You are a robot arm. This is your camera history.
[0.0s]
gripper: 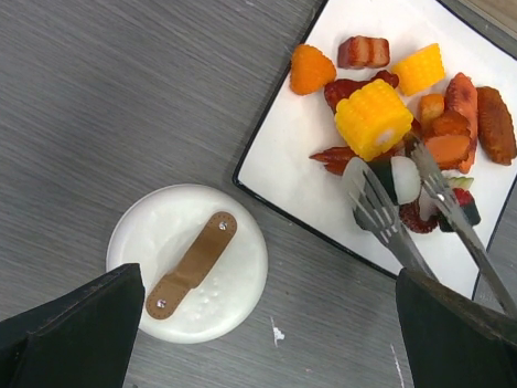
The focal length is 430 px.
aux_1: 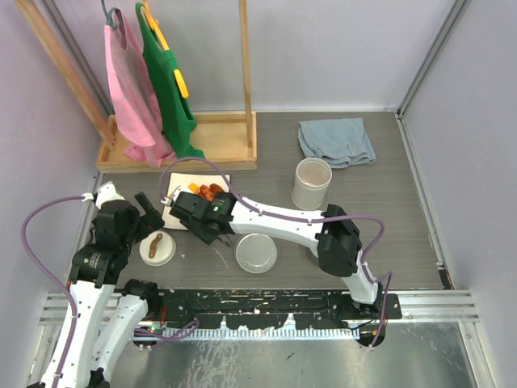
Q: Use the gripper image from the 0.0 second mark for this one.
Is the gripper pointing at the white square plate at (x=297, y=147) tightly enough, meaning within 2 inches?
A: no
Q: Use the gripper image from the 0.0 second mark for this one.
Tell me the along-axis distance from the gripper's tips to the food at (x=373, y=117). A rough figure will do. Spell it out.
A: six inches
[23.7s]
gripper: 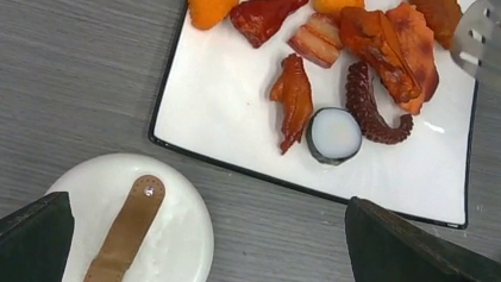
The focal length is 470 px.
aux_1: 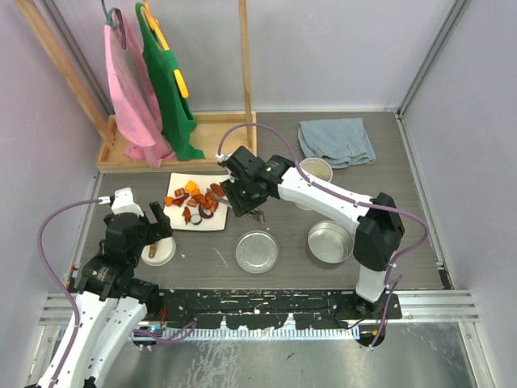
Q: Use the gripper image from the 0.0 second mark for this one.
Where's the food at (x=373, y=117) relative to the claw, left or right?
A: right
